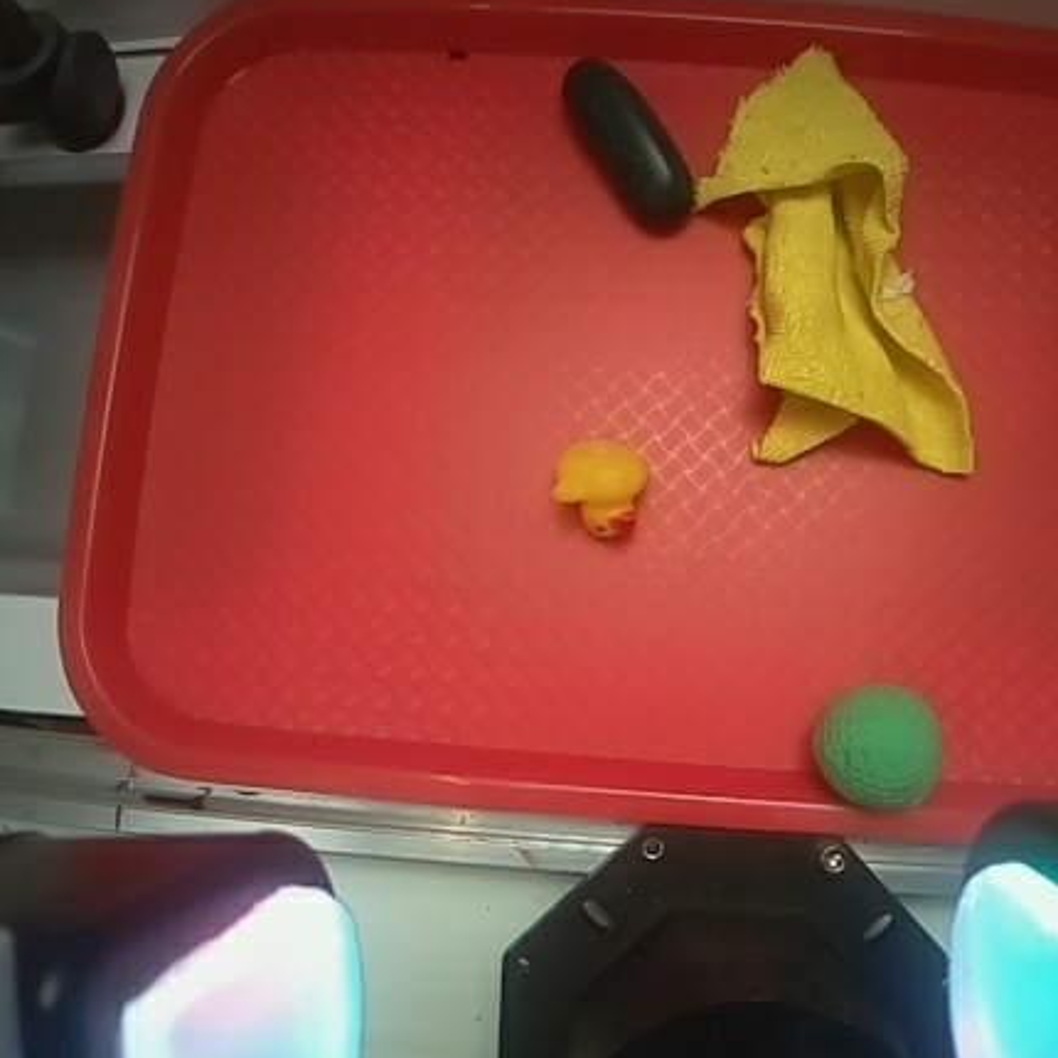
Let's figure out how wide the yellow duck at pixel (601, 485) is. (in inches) 1in
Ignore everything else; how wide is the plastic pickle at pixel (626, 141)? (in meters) 0.03m
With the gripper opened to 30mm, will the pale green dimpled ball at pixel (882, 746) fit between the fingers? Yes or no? no
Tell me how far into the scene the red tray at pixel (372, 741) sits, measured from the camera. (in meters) 0.29m
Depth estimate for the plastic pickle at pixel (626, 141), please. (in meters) 0.29m
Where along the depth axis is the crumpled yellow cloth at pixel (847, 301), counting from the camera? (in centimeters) 29cm
